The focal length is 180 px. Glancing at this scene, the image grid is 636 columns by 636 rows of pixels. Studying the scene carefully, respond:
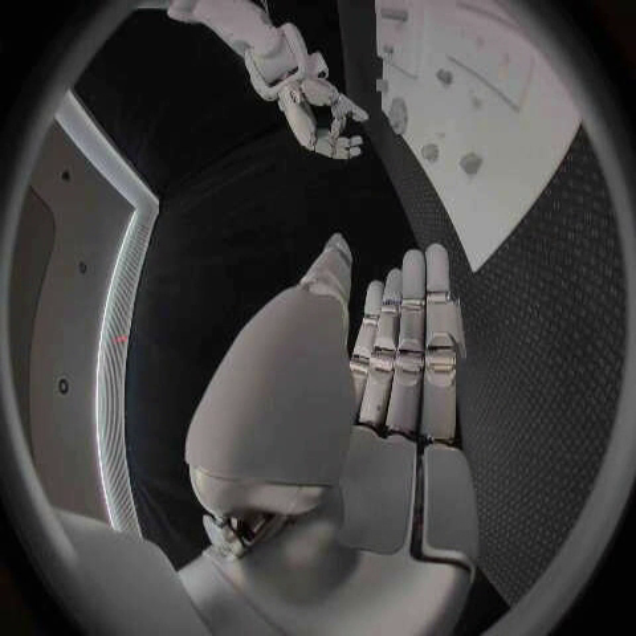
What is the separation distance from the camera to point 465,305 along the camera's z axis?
0.238m

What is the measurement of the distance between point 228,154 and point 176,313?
4.040 ft

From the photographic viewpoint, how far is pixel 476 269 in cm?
19.3

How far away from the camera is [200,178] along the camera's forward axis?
50.12 inches

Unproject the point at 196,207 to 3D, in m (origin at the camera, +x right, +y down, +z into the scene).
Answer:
(-0.981, -0.694, 1.142)

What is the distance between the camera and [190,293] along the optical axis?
89.7 cm

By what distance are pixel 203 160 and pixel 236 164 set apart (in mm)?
463

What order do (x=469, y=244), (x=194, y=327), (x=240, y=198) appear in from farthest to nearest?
1. (x=240, y=198)
2. (x=194, y=327)
3. (x=469, y=244)

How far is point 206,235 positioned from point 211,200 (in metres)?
0.298

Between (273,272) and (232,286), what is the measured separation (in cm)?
22.6

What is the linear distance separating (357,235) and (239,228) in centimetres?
66.8

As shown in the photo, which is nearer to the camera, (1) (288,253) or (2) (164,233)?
(1) (288,253)

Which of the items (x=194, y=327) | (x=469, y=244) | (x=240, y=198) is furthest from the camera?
(x=240, y=198)

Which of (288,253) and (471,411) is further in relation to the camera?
(288,253)

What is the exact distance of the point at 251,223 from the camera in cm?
94.9

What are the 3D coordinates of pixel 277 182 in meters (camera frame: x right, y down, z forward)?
(-0.277, -0.682, 1.015)

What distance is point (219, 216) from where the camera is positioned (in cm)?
103.4

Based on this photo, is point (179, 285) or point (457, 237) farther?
point (179, 285)

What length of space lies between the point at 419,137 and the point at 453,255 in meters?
0.181

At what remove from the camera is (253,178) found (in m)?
1.081

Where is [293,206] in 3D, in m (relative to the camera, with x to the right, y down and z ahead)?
(-0.154, -0.488, 0.927)

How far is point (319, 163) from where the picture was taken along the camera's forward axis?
1.002 meters

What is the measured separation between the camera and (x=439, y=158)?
0.202 m
